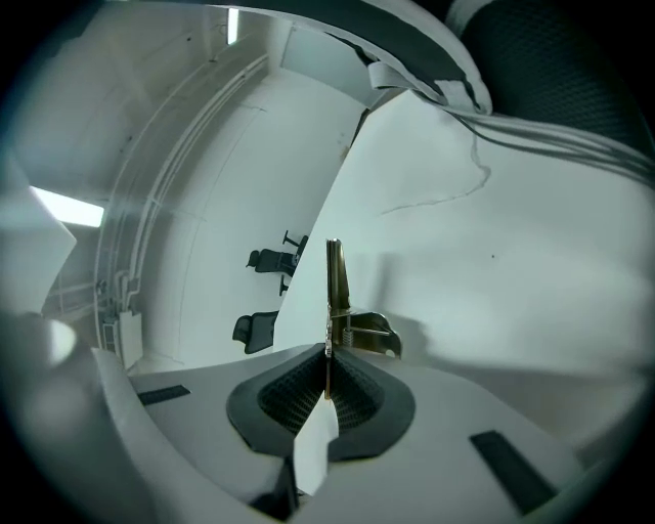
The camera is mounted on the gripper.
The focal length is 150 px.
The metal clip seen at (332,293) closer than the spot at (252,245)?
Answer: Yep.
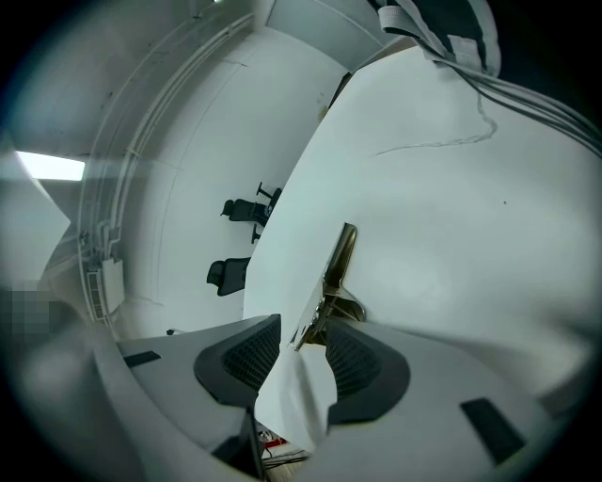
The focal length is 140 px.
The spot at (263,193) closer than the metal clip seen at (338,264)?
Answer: Nope.
